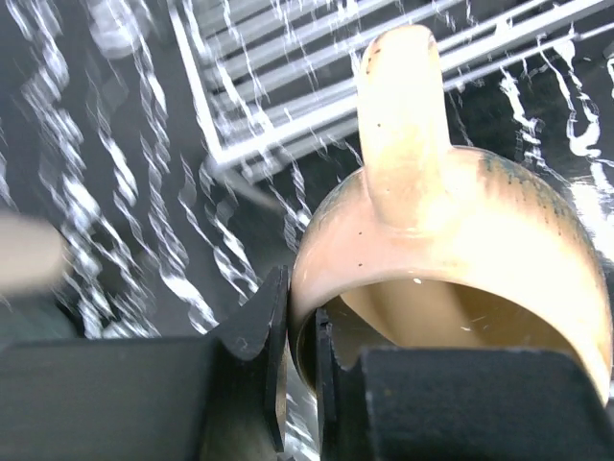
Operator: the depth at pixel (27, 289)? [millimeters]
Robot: Depth: 361 millimeters.
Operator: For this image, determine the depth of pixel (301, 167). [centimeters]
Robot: Looks like 31.8 centimeters.
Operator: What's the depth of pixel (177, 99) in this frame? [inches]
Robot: Roughly 13.6 inches.
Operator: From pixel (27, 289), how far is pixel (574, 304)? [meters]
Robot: My estimate is 0.435 meters.
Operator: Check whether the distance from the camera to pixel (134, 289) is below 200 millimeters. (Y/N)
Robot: N
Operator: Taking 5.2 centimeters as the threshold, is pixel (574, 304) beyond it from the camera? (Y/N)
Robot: Y
